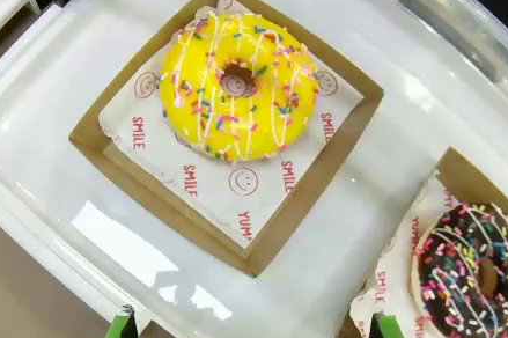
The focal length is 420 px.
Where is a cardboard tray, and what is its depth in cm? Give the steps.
Position in the image: (250, 258)
Edges: (138, 52), (322, 191)
Apparent span = sqrt((322 - 138)**2 + (191 - 52)**2) = 231 px
True span ~ 13.6 cm
Depth = focal length * true span / apparent span = 420 * 13.6 / 231 = 24.7 cm
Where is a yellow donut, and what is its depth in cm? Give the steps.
Position in the image: (255, 125)
Edges: (169, 53), (307, 122)
Apparent span = sqrt((307 - 169)**2 + (122 - 53)**2) = 154 px
True span ~ 9.0 cm
Depth = focal length * true span / apparent span = 420 * 9.0 / 154 = 24.5 cm
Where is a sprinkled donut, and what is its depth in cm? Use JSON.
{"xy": [477, 249], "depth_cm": 22.8}
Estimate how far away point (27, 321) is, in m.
0.23
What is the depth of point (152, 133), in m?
0.25
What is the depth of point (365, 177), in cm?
26.4
